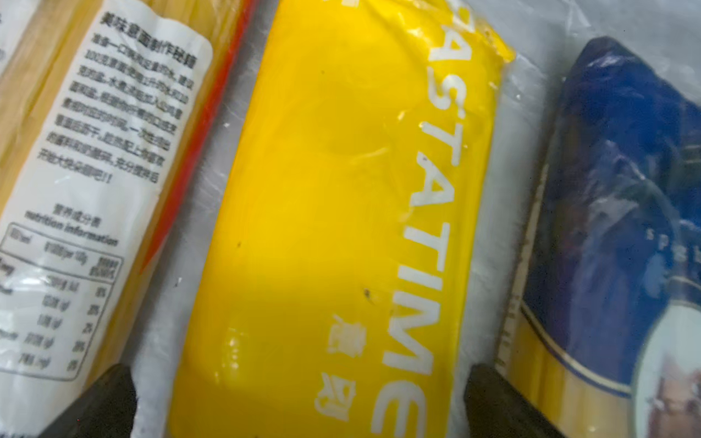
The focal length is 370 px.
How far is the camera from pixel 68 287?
0.09 metres

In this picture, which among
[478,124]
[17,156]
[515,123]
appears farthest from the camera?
[515,123]

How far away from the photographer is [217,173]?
4.89 inches

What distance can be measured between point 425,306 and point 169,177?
7.9 cm

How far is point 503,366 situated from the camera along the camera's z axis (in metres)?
0.14

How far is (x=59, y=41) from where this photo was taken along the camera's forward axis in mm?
87

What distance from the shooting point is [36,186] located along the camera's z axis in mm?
84

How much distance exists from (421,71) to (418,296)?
0.06 meters

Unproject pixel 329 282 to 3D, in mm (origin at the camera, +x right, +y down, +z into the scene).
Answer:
(-6, 15, 100)

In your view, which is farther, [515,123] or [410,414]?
[515,123]

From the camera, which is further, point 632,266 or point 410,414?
point 632,266

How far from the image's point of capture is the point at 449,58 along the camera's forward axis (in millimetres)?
118

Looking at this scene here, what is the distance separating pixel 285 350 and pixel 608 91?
5.08 inches

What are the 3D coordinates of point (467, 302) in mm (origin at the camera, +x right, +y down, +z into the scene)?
(41, 27, 143)

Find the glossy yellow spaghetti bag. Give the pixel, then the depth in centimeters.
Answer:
(332,206), 10.2 centimeters

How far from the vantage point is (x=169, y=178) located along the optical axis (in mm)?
101

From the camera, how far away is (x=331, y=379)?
97 mm

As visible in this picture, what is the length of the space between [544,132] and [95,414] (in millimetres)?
167
